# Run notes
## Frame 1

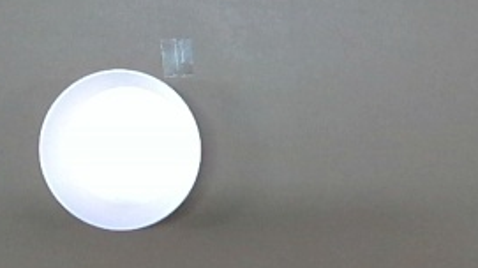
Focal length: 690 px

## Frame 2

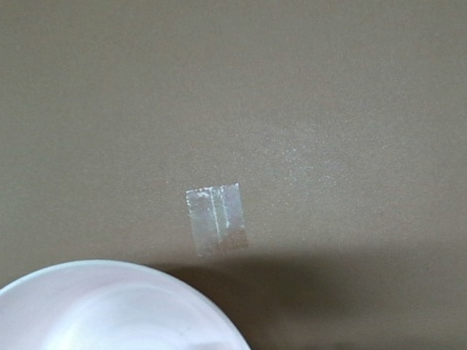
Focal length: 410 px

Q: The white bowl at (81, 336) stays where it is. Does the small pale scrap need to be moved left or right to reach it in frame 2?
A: left
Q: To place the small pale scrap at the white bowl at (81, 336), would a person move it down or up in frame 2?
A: down
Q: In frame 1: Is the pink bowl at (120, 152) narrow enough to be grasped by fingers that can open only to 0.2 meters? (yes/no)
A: yes
